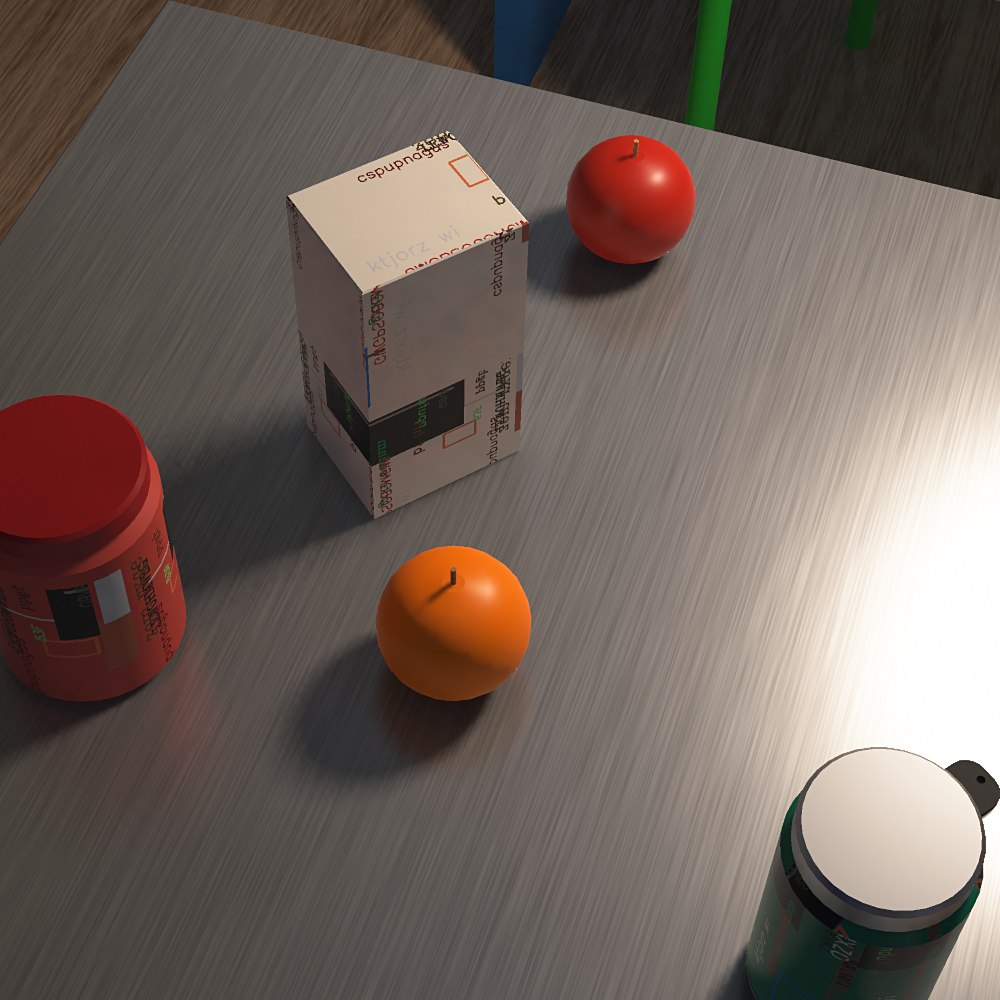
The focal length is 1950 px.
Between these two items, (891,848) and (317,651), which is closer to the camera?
(891,848)

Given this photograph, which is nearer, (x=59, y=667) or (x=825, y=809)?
(x=825, y=809)

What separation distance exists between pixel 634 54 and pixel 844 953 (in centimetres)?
159.3

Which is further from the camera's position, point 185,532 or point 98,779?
point 185,532

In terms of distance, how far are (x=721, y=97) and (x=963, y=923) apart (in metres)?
1.529

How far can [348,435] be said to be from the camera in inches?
36.28

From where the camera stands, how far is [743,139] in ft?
3.643

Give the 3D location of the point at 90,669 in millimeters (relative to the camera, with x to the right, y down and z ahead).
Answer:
(-179, 74, 852)

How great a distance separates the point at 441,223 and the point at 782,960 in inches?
13.34

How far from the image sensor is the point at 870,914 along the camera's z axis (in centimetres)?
68.1

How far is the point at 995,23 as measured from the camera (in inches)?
86.54

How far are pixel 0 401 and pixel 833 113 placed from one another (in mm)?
1327

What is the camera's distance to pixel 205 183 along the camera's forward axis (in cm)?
108.1

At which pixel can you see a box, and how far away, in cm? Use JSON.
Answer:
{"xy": [410, 319], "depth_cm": 84.7}

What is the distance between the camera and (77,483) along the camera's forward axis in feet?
2.620

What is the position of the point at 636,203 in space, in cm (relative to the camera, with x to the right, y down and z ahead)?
(7.0, -15.3, 100.2)

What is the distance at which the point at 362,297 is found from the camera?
0.818m

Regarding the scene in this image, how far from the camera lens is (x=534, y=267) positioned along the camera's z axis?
3.435 feet
